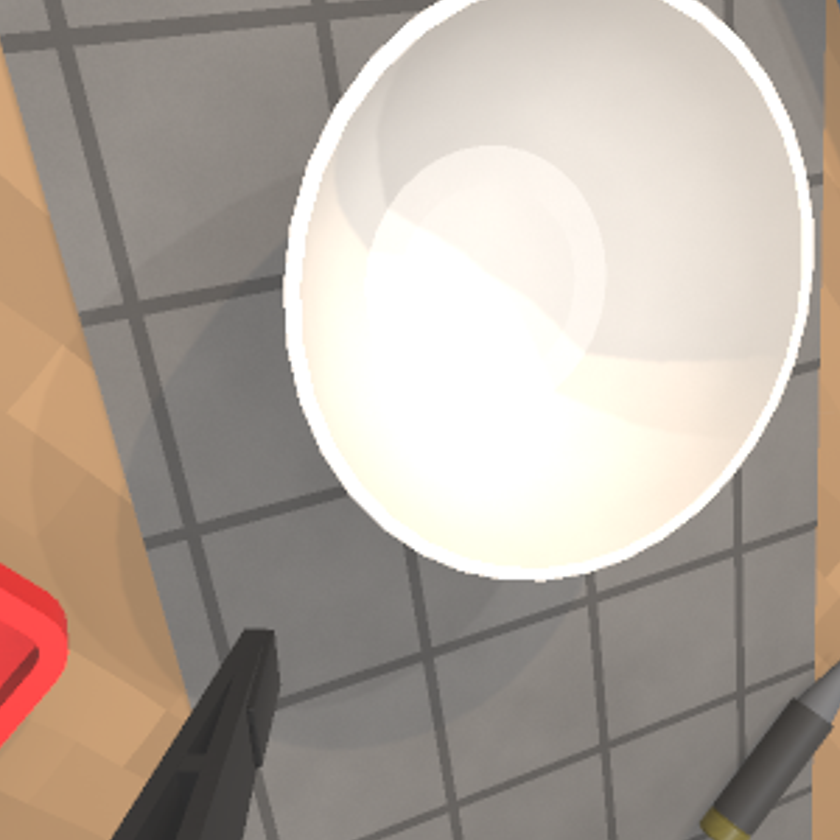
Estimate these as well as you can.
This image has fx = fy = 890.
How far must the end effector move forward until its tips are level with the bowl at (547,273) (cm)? 12.8 cm
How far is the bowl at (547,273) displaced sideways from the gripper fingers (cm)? 0.3 cm left
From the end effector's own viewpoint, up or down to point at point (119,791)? down
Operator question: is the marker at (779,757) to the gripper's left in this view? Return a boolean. false
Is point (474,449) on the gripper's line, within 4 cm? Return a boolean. true
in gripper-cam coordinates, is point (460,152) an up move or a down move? up
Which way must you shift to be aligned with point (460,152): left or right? left
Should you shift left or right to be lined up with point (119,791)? left
